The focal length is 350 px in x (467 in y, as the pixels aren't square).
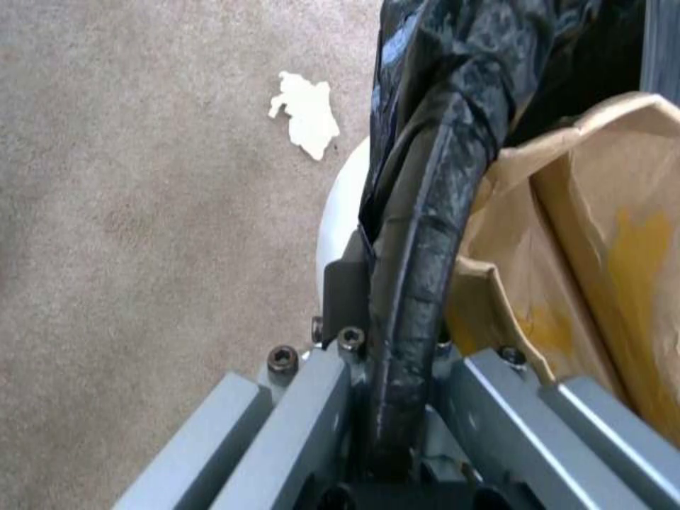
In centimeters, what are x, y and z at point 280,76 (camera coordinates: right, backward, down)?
(-9.1, -53.2, -20.2)

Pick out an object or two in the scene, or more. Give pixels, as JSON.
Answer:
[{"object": "crinkly black bag", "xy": [433, 177]}]

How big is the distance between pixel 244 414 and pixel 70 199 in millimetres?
423

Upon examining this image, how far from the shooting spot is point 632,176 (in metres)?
0.10

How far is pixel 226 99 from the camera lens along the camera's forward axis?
488 millimetres

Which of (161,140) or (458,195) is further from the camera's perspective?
(161,140)

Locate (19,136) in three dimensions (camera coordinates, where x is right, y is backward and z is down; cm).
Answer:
(-35.3, -37.8, -9.5)

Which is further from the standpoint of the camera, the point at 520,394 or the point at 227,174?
the point at 227,174

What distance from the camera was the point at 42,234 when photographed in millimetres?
366

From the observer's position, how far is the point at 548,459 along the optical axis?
0.06 meters

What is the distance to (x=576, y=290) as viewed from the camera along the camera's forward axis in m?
0.14

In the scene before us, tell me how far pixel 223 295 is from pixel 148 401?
0.12 meters

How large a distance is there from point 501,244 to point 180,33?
502 mm

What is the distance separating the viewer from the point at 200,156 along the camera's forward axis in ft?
1.49

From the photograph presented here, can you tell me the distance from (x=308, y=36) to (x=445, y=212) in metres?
0.57

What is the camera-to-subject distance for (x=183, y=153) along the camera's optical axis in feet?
1.46

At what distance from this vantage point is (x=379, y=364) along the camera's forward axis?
76mm

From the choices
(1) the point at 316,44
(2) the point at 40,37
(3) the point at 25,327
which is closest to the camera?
(3) the point at 25,327
